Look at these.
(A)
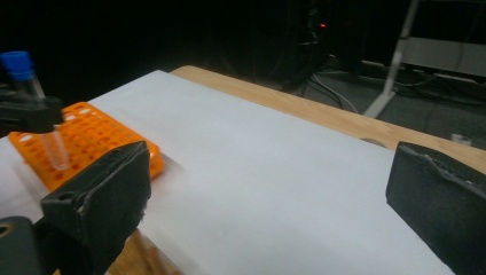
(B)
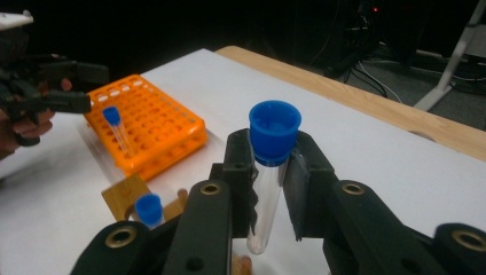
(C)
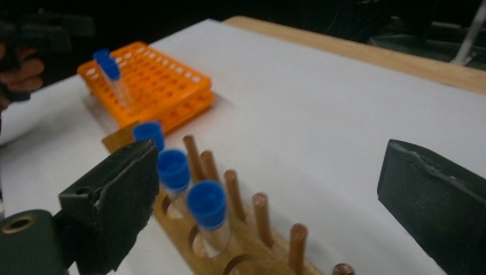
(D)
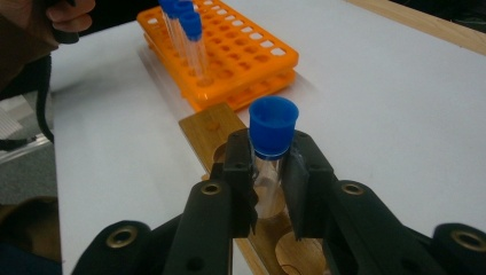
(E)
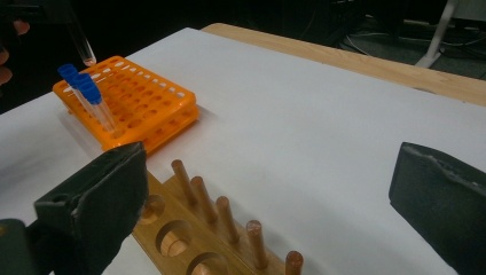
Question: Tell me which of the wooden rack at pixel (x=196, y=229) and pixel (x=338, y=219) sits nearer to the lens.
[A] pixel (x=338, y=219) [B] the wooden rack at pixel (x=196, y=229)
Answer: B

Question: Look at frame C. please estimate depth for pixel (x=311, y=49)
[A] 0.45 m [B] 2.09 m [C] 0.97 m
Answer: A

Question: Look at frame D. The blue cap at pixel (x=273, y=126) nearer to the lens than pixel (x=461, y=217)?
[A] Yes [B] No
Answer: A

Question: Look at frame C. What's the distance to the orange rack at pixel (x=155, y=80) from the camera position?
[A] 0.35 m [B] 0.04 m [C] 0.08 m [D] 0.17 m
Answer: A

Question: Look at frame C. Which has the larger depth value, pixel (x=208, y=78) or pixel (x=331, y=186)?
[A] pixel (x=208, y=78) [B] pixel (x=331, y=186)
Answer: A

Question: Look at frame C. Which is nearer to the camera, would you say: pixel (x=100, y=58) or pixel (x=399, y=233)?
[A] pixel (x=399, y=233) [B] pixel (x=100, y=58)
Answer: A

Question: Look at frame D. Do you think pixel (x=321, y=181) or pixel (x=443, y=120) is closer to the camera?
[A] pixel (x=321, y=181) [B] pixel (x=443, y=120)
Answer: A

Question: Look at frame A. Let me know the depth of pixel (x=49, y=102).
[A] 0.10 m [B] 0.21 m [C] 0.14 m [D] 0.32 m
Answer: B

